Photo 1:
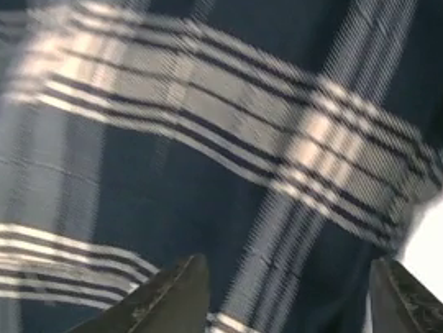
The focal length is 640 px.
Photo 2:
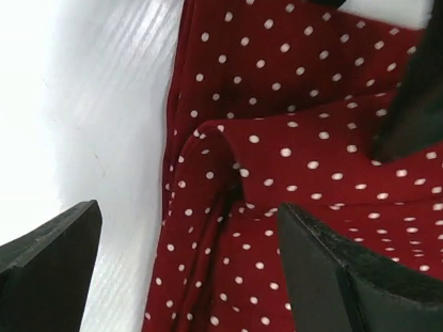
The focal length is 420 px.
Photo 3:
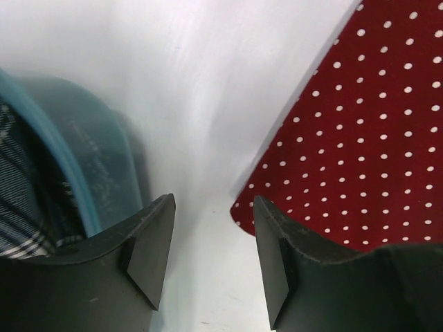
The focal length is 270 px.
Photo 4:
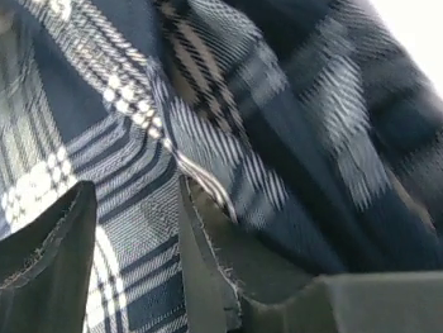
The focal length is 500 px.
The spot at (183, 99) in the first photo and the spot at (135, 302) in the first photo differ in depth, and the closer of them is the spot at (135, 302) in the first photo.
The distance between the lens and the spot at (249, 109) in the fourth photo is 131 mm.
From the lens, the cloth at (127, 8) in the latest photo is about 137 mm away.
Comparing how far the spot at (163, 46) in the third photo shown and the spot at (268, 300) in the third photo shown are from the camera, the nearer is the spot at (268, 300) in the third photo shown.
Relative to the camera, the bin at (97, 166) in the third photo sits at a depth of 141 mm.
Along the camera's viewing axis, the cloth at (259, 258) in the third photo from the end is 204 mm out.
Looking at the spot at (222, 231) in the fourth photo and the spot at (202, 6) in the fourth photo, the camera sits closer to the spot at (222, 231) in the fourth photo.
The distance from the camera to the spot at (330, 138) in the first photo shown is 209 mm.
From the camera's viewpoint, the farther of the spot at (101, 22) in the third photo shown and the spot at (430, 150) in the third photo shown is the spot at (101, 22) in the third photo shown.
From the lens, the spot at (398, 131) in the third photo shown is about 151 mm away.
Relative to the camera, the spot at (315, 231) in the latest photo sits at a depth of 124 mm.
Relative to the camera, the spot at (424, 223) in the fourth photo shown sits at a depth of 125 mm.
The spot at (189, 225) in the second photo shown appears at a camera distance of 189 mm.
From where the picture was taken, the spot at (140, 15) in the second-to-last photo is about 167 mm away.
